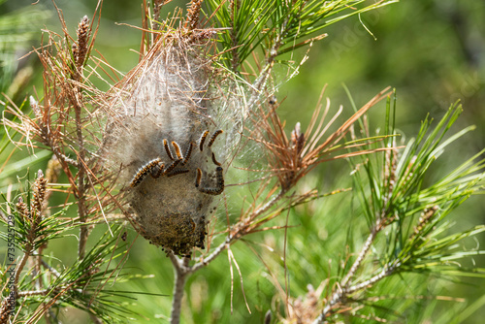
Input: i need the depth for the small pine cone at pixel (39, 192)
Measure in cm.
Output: 70.8
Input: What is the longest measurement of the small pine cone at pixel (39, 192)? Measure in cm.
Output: 3.6
